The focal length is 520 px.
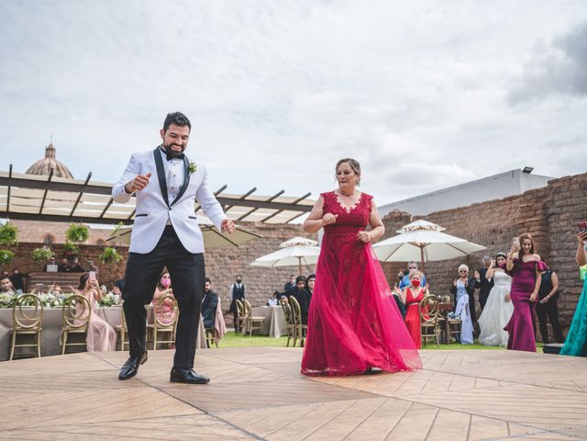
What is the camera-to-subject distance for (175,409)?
2236 mm

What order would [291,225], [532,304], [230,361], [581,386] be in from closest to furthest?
[581,386], [230,361], [532,304], [291,225]

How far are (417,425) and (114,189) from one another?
217cm

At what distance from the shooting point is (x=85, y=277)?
7527 mm

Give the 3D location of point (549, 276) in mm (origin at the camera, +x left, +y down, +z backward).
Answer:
(-4521, 979, -9141)

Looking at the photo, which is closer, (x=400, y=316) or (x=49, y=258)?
(x=400, y=316)

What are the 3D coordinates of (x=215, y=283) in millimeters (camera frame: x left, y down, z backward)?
(2804, 2273, -18750)

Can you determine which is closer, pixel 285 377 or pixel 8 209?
pixel 285 377

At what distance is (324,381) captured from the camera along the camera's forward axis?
10.5 feet

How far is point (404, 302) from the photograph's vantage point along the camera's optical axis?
9016mm

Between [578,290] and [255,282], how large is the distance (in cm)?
1205

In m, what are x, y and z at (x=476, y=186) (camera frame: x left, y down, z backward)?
(-6.79, -1.24, -19.22)

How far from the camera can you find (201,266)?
3.22m

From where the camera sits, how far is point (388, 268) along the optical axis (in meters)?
16.1

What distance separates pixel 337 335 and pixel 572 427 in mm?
1911

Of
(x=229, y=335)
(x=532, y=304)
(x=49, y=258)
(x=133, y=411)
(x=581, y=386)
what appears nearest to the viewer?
(x=133, y=411)

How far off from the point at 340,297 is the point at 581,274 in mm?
6790

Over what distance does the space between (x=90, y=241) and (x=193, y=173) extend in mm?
39042

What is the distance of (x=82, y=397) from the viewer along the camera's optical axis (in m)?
2.60

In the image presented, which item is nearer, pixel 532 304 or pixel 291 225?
pixel 532 304

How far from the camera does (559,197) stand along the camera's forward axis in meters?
10.2

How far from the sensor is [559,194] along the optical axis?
400 inches

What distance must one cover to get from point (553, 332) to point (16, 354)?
8852mm
